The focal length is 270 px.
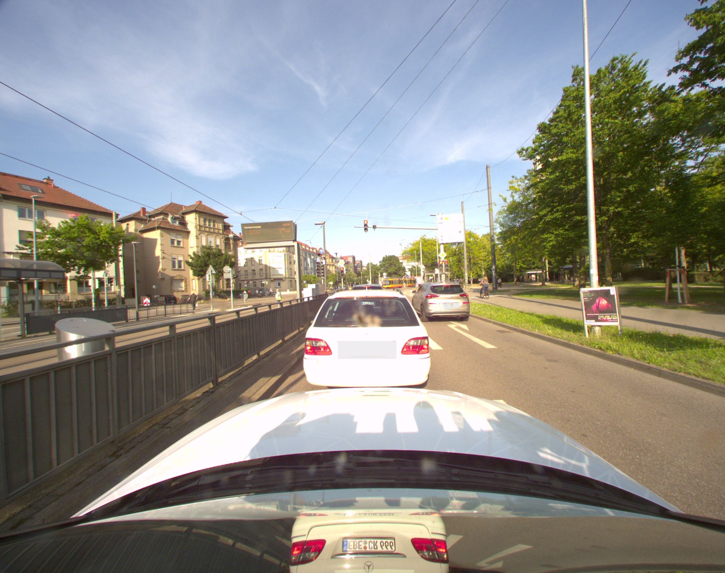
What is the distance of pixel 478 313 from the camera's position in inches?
487

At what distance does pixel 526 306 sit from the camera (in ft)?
43.5

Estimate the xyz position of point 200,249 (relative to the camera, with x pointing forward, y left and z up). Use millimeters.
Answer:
(39861, 24584, 5157)

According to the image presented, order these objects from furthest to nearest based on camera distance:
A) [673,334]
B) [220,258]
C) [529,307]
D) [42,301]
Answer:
[220,258] → [42,301] → [529,307] → [673,334]

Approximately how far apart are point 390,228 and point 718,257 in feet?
134

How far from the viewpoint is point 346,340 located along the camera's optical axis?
3381 millimetres

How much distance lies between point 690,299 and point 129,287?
64235 mm

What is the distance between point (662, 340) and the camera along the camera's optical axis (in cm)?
549

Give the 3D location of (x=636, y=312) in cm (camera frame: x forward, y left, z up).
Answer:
(938, -931, -93)

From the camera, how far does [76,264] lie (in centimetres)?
2875

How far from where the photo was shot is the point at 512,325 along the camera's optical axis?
9.07 metres

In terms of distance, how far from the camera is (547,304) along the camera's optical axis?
13.2 metres

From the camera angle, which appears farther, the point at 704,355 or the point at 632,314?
the point at 632,314

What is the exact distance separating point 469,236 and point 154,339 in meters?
51.9

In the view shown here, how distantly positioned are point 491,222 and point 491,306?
18.7m

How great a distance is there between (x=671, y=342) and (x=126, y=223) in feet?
206

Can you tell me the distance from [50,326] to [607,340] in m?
19.9

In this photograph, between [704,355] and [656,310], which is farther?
[656,310]

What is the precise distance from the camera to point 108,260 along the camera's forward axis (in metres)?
32.1

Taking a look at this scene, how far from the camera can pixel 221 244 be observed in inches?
2037

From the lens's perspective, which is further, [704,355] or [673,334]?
[673,334]

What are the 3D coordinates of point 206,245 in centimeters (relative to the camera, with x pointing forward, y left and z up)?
(4888, 2902, 707)

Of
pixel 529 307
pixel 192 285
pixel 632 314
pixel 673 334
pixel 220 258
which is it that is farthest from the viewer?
pixel 192 285
